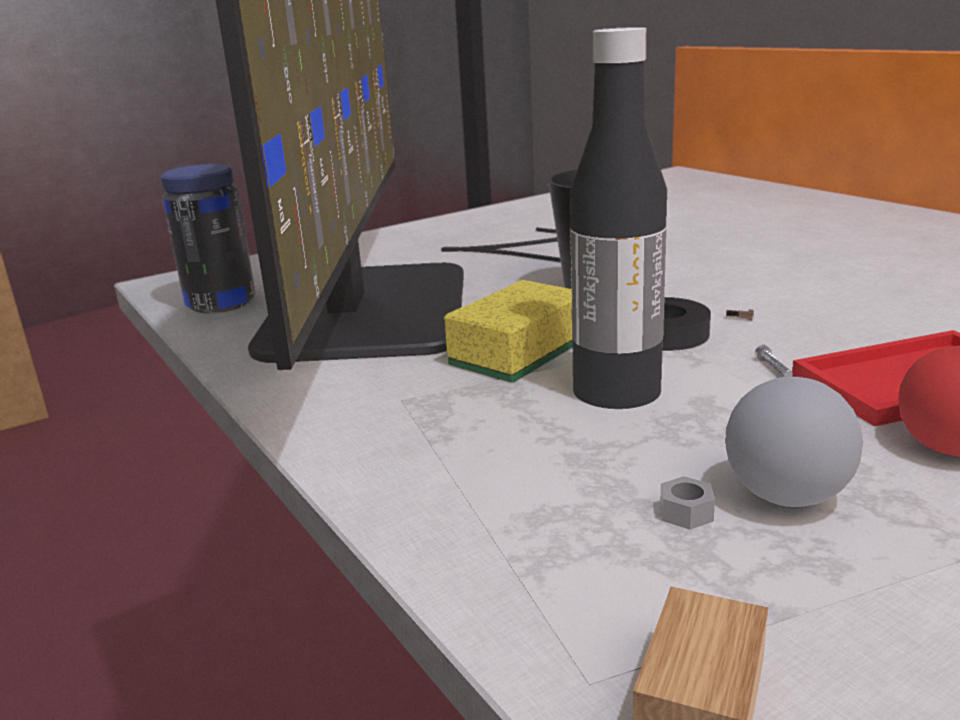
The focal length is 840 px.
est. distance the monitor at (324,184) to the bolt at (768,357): 332 millimeters
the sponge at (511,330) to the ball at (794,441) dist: 230 millimeters
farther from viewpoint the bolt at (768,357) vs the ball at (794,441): The bolt
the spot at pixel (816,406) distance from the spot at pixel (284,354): 274 millimeters
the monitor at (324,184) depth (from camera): 571 millimeters
